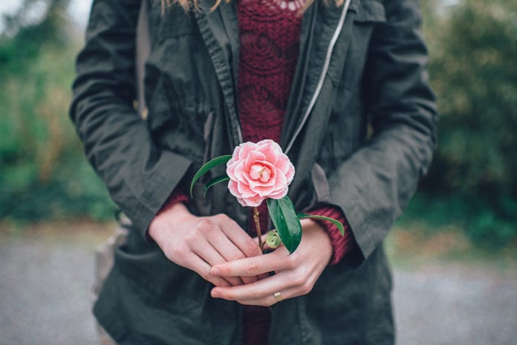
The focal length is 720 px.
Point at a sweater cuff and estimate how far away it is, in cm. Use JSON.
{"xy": [334, 232], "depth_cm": 100.7}
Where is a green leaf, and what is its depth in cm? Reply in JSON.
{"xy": [285, 221], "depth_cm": 87.6}
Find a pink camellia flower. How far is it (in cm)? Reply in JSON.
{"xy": [258, 172], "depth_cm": 85.6}
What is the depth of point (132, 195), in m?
1.053
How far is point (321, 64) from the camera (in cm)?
104.3
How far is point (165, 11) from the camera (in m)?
1.072
